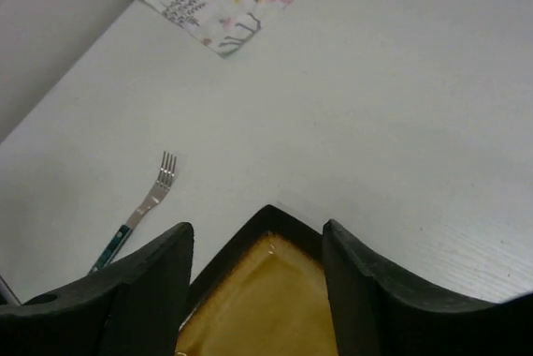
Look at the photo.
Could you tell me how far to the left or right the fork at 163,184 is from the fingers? Left: 0.123 m.
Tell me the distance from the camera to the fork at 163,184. 0.448 m.
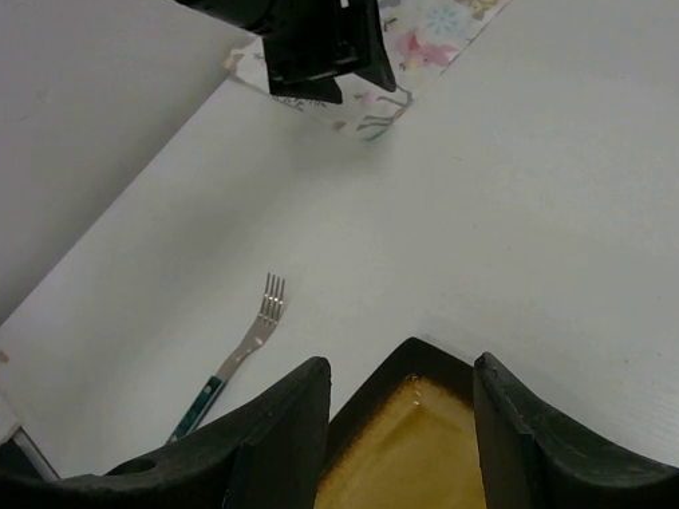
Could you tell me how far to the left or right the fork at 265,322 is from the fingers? Left: 0.127 m.
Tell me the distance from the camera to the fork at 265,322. 0.460 m.
